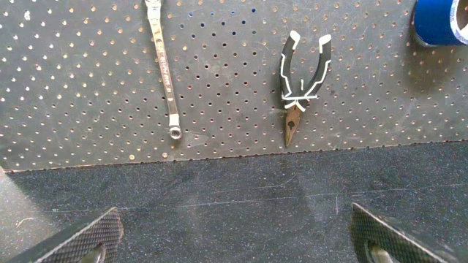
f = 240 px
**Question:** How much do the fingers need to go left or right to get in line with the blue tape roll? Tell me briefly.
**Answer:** Best guess: 22.9 centimetres to the right.

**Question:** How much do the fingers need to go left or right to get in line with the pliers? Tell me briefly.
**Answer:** Best guess: 7.8 centimetres to the right.

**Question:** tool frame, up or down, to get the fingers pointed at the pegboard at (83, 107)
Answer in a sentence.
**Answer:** Go down.

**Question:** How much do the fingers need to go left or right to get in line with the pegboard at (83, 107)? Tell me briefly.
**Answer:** Best guess: 22.3 centimetres to the left.

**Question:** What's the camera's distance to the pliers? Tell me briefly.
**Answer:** 32.9 centimetres, roughly.

